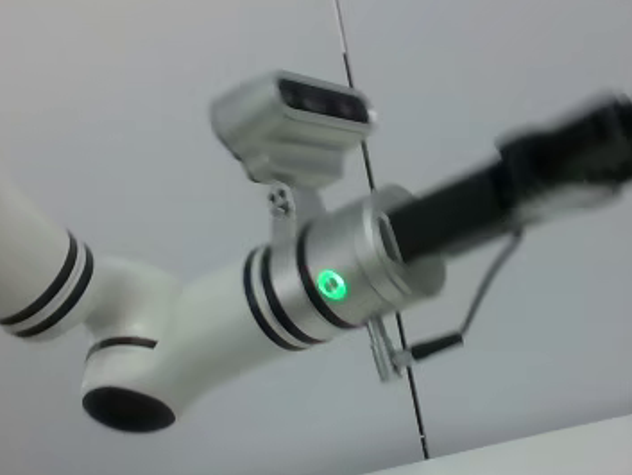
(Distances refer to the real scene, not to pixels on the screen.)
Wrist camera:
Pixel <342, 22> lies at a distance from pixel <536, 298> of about 26.0cm.
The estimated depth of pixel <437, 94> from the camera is 82.9cm.
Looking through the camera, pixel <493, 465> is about 77.7cm away.
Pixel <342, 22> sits 82.2cm from the camera.
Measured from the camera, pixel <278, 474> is 84.3cm away.
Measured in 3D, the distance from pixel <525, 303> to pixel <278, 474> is 23.5cm.
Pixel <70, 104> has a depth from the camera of 81.6cm.
